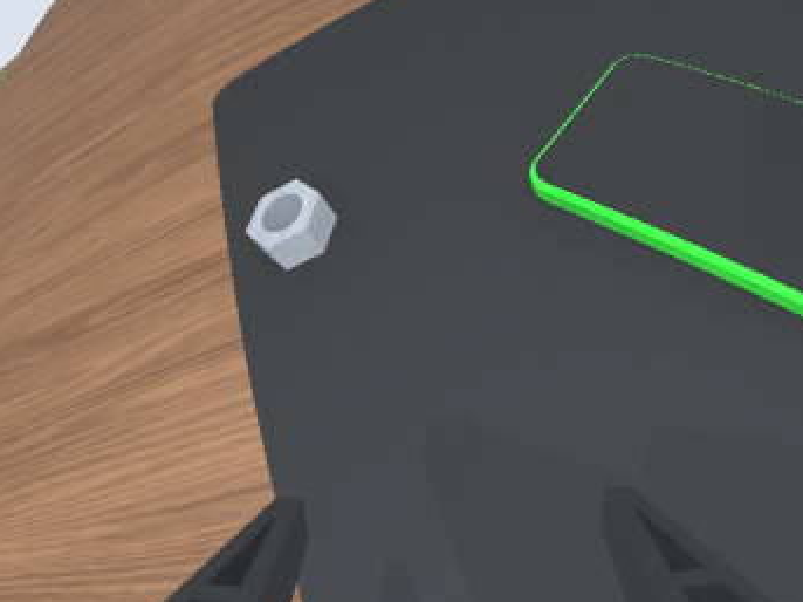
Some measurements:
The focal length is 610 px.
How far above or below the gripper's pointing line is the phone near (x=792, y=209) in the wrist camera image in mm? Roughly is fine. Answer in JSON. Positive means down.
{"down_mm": -51}
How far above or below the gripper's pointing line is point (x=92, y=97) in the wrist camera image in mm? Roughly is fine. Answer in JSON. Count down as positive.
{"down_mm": -111}
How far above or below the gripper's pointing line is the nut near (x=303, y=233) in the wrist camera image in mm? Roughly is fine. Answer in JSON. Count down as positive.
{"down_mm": -37}
